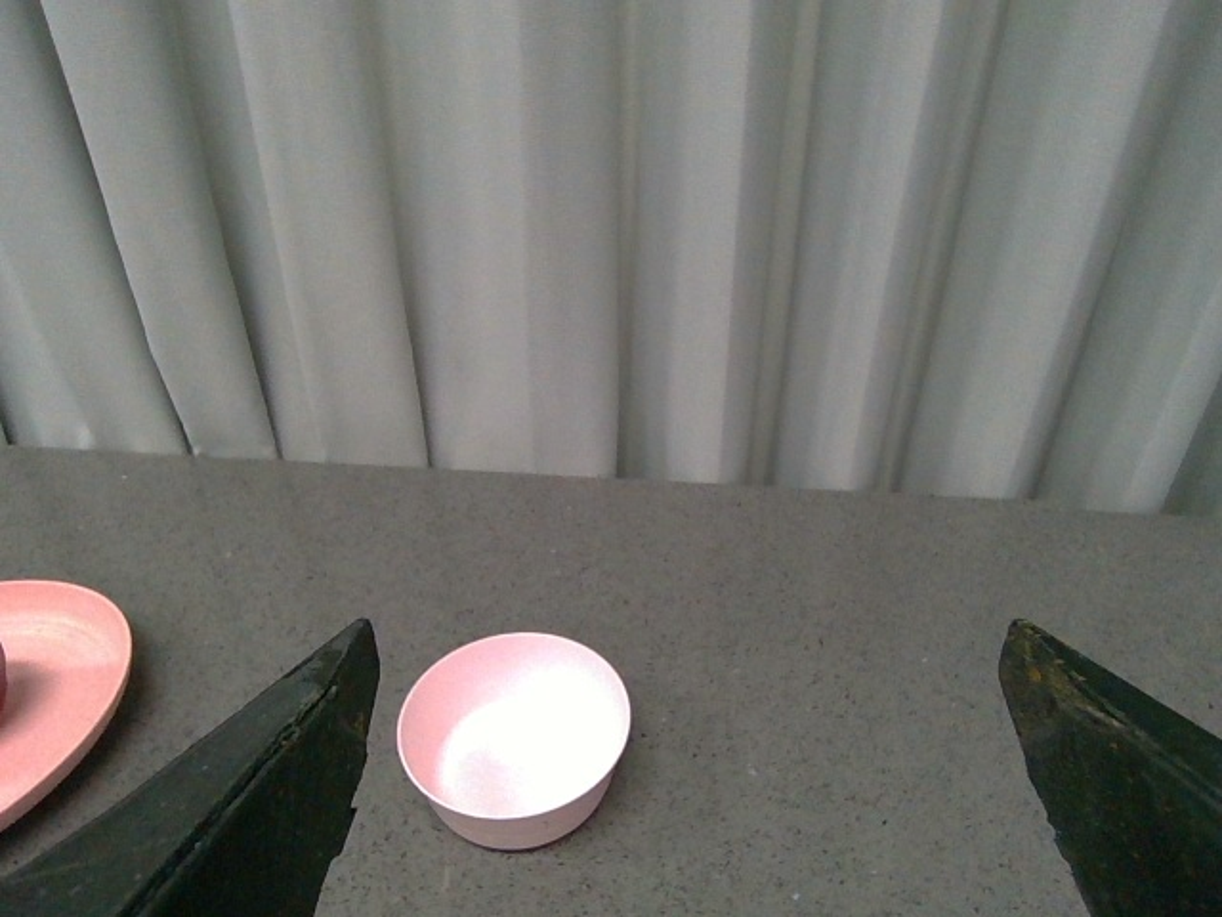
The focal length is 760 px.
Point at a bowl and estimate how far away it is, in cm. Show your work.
Position in the image: (510, 738)
Endpoints: (436, 815), (597, 654)
Size in the image = sqrt((597 - 436)^2 + (815 - 654)^2) = 228 px
True size: about 12.6 cm
Distance from the camera = focal length * true size / size in the image = 760 * 12.6 / 228 = 42.0 cm
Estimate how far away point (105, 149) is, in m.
0.55
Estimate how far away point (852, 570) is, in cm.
58.9
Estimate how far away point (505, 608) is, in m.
0.55
